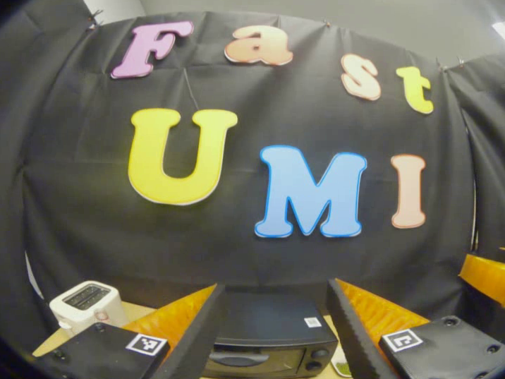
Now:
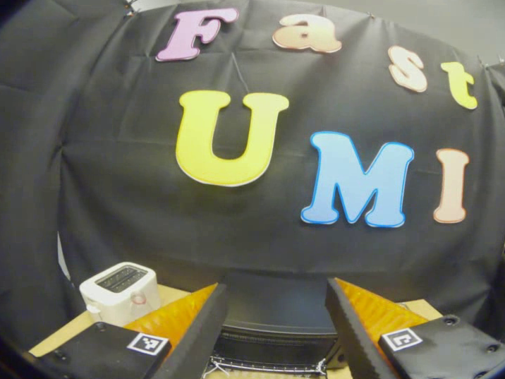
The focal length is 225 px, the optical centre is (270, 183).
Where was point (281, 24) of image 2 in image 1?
[233, 37]
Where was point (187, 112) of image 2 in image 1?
[138, 131]
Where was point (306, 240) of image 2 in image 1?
[262, 253]
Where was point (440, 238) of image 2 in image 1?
[401, 243]
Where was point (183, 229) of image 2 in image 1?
[141, 247]
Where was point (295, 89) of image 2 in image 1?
[244, 104]
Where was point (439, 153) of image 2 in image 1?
[394, 160]
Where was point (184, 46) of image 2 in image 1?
[138, 62]
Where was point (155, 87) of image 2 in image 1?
[110, 106]
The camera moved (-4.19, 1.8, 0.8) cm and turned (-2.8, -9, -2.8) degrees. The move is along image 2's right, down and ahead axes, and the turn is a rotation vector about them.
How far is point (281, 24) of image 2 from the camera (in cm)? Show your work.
Match in image 1: (233, 37)
Lens distortion: too large to triangulate
Depth by eye ≈ 64.2 cm
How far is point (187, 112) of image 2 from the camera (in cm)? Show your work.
Match in image 1: (138, 131)
Lens distortion: too large to triangulate
Depth by eye ≈ 65.6 cm
